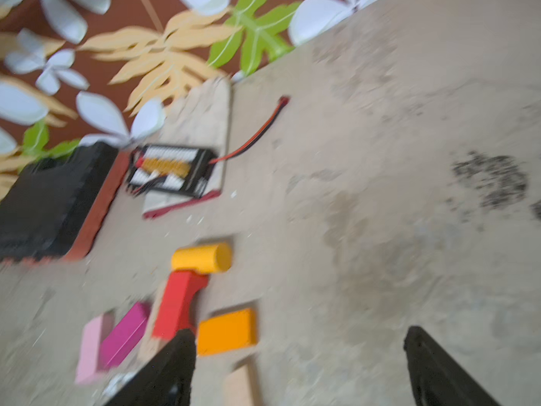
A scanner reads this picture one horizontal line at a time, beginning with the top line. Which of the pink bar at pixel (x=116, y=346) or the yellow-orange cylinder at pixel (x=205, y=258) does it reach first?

the yellow-orange cylinder

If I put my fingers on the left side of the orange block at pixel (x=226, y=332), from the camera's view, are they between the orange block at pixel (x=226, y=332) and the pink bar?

yes

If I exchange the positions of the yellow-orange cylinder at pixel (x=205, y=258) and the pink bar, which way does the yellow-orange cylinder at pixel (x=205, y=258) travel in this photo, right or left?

left

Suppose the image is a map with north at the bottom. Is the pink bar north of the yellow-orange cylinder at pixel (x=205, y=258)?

yes

